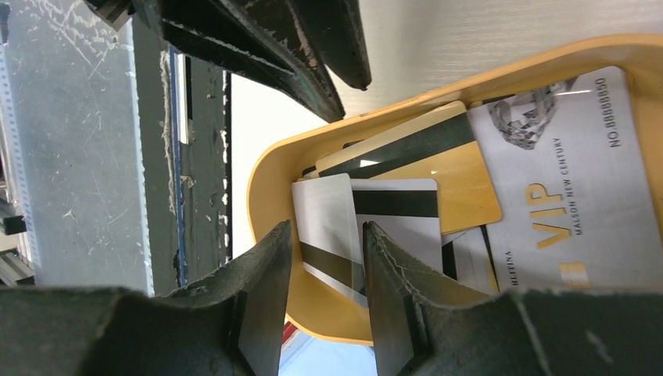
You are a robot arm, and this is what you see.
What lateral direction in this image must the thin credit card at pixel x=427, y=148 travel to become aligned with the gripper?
left

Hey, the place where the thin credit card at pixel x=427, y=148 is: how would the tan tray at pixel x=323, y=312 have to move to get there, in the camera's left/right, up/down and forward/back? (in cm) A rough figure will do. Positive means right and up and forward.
[+5, +8, -2]

